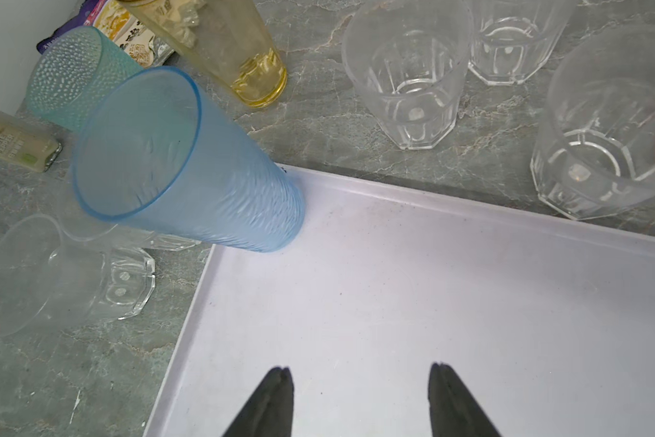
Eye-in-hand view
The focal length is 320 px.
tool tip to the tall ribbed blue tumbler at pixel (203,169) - 0.12 meters
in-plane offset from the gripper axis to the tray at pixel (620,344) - right 0.16 meters; down 0.08 meters
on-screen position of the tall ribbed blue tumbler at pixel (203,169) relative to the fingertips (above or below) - above
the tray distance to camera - 0.20 meters
